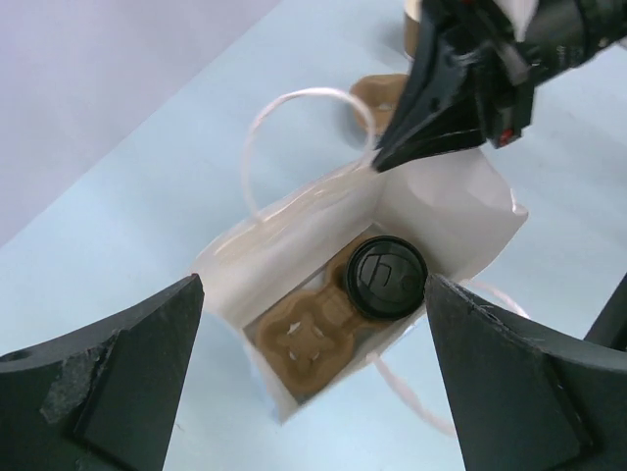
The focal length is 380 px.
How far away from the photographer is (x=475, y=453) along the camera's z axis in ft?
0.339

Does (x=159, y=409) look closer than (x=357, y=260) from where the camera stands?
Yes

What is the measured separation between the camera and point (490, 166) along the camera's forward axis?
291 mm

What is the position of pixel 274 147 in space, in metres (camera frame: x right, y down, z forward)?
(-0.064, -0.129, 0.594)

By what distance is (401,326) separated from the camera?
41.8 cm

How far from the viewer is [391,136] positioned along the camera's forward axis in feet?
0.890

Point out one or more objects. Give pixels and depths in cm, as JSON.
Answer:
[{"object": "brown moulded-pulp carrier", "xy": [299, 347], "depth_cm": 44.9}]

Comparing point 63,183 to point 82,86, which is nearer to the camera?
point 82,86

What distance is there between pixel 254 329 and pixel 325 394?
11.8 cm

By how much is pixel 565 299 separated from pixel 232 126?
0.534 metres

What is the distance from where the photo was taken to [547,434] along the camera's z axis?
0.072m

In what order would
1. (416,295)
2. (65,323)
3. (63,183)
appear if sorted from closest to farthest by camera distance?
(416,295), (65,323), (63,183)

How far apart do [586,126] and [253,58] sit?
0.538 m

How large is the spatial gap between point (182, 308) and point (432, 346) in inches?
16.16

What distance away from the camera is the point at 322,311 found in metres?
0.458

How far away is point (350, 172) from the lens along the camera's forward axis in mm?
304

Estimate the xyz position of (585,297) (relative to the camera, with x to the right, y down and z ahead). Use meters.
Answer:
(0.341, 0.085, 0.481)

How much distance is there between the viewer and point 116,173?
0.598 metres
